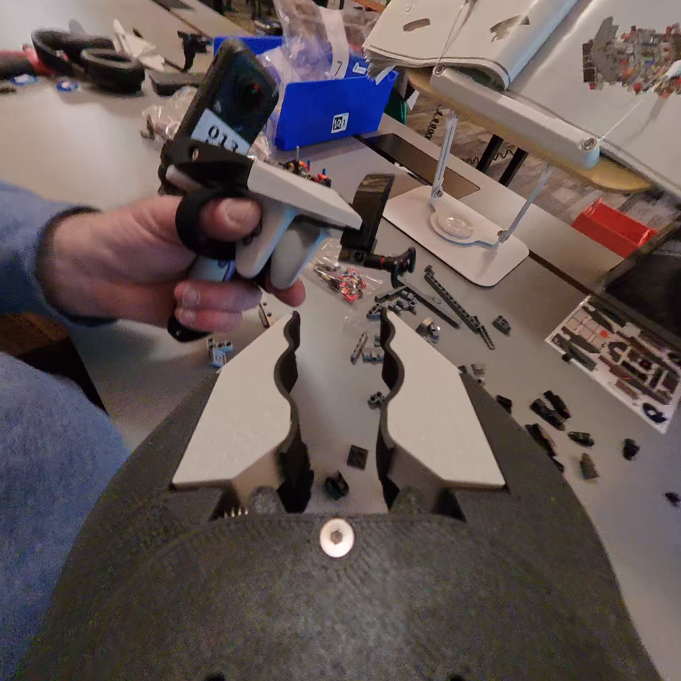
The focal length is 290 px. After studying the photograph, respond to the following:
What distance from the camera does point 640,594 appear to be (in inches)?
8.93

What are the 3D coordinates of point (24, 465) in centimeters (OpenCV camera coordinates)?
(-15.0, 6.0, 13.6)

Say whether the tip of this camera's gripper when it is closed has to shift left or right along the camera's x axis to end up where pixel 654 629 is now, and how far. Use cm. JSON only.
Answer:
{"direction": "right", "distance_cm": 23.6}

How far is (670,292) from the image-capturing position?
1.306 feet

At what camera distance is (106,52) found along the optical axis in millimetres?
535

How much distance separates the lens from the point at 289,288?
190mm

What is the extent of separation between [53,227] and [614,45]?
0.505 metres

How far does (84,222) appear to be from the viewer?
177 mm

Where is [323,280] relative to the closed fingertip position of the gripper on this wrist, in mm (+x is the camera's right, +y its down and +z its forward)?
(-22, -61, 211)

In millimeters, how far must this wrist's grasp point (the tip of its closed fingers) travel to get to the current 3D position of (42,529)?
167

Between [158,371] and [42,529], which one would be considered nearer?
[42,529]

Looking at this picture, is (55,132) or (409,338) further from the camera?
(55,132)

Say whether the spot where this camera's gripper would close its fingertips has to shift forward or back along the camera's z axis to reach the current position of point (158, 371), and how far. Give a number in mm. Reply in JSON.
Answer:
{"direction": "forward", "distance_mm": 113}

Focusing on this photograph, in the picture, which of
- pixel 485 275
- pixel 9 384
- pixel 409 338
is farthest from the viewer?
pixel 485 275

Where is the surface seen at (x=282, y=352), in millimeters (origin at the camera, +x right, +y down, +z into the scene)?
(-21, 4, 101)

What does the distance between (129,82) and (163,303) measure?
2.081 feet

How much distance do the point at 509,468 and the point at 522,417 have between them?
286 mm

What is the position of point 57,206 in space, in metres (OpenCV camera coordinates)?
(-0.185, -0.087, 0.187)

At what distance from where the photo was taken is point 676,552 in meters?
0.249

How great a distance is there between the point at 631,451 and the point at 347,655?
0.397 meters

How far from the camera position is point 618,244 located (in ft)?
5.296

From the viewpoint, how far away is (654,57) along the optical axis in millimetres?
267

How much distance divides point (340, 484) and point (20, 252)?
261mm

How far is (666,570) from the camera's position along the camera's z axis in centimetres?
24.0

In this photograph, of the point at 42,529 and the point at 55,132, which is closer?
the point at 42,529

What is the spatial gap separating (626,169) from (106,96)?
2.698 feet

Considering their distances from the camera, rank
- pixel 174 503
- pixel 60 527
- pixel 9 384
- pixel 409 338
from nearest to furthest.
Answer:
1. pixel 174 503
2. pixel 409 338
3. pixel 60 527
4. pixel 9 384
